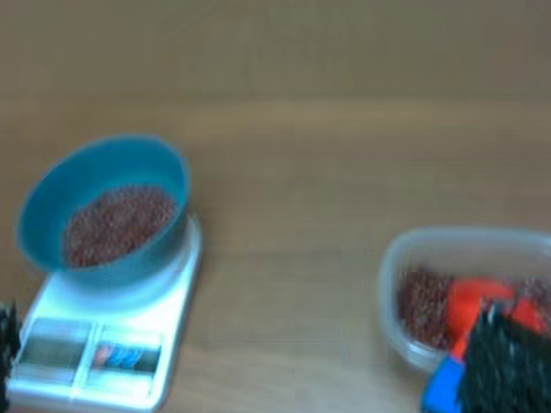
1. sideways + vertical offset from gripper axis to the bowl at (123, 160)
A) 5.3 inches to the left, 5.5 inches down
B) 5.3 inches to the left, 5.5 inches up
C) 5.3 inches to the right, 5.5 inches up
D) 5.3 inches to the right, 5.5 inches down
A) 5.3 inches to the left, 5.5 inches down
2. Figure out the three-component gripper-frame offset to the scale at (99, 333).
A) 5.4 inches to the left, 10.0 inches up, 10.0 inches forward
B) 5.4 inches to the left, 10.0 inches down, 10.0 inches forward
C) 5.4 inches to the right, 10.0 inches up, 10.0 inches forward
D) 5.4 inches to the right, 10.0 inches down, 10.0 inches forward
B) 5.4 inches to the left, 10.0 inches down, 10.0 inches forward
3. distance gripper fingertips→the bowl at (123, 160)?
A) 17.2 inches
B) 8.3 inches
A) 17.2 inches
